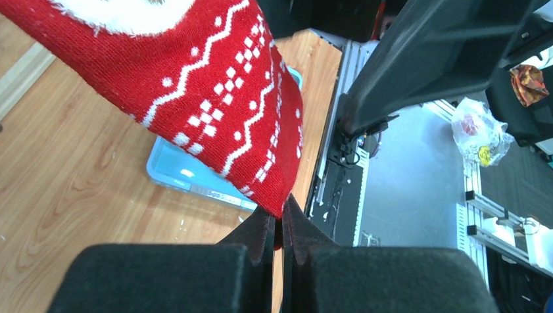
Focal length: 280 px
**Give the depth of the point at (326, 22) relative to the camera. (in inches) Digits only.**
6.5

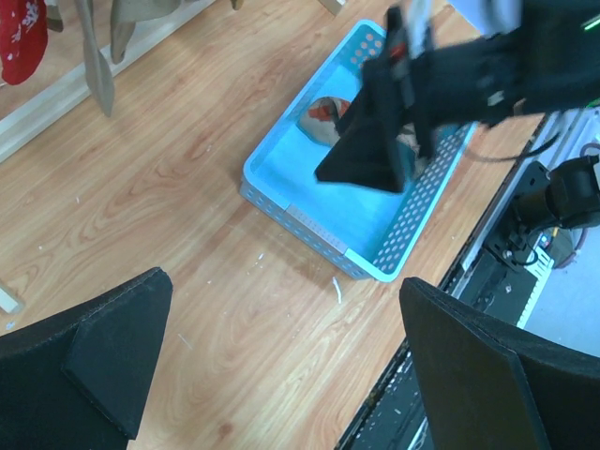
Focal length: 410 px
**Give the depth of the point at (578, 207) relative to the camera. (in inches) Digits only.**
20.8

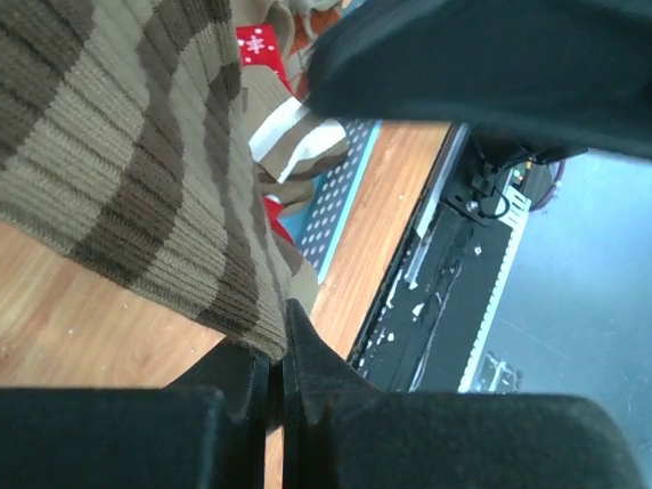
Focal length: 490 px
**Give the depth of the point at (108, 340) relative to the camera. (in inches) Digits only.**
15.8

